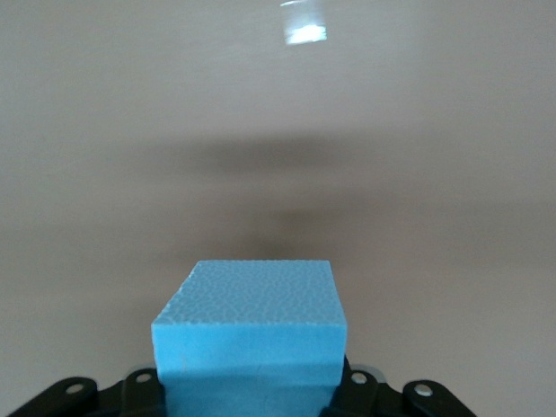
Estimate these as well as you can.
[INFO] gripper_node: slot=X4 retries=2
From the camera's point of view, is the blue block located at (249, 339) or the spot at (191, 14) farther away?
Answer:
The spot at (191, 14) is farther.
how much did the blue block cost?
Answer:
can't tell from the photo
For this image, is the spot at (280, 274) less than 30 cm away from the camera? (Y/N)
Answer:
Y.
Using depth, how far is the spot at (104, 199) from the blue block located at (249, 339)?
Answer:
My estimate is 23.7 cm.
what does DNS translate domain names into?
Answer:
IP addresses
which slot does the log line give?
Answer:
X4
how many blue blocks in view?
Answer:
just one
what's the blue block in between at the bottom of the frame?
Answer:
the black gripper fingers
